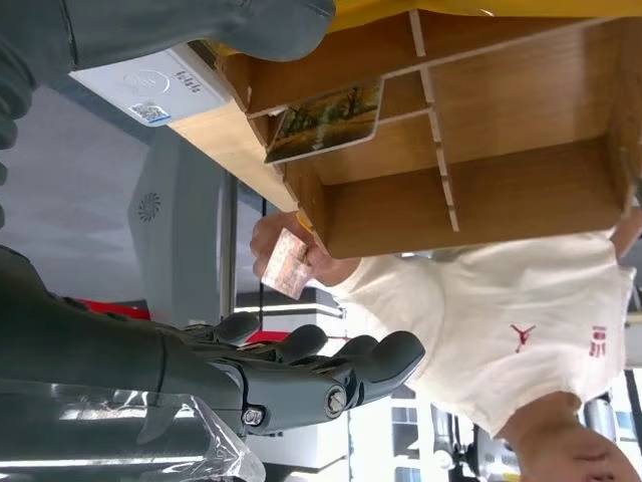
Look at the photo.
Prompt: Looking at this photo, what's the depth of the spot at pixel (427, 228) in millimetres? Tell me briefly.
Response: About 293 mm.

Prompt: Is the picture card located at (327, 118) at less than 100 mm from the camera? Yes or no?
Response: No

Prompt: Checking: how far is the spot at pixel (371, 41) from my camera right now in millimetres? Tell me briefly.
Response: Close to 206 mm.

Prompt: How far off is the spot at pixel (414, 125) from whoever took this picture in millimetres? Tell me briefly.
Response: About 275 mm from the camera.

